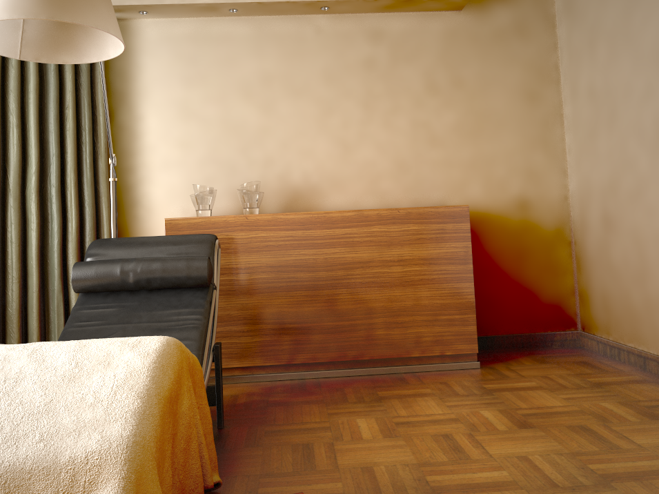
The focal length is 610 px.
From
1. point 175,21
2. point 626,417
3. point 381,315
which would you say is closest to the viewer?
point 626,417

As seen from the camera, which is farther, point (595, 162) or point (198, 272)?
point (595, 162)

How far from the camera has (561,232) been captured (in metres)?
3.88

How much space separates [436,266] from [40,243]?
7.05ft

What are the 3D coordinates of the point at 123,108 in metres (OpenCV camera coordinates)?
(-1.27, -0.85, 3.68)

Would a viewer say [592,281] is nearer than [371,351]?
No

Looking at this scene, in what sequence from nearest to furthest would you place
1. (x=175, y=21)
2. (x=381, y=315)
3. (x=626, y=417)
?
(x=626, y=417) → (x=381, y=315) → (x=175, y=21)

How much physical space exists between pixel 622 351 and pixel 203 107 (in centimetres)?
280

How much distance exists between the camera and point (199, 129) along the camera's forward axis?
3717mm

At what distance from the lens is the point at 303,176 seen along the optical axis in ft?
12.4

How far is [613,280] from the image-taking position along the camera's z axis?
346cm

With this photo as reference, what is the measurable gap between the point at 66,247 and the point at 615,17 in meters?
3.21

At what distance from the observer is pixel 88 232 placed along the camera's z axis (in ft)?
11.1

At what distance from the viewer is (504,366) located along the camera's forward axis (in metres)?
3.44

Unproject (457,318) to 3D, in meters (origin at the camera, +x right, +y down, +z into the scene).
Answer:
(0.70, 0.39, 3.40)

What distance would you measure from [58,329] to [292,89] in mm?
1924

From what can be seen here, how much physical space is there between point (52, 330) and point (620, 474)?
2708mm

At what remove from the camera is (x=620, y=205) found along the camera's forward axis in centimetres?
331

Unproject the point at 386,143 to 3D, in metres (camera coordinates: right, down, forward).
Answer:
(0.36, -0.65, 3.80)

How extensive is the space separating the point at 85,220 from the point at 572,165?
2.94 m

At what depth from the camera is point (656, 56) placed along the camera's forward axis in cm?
288

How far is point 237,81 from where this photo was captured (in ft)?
12.2

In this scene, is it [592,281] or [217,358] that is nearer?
[217,358]
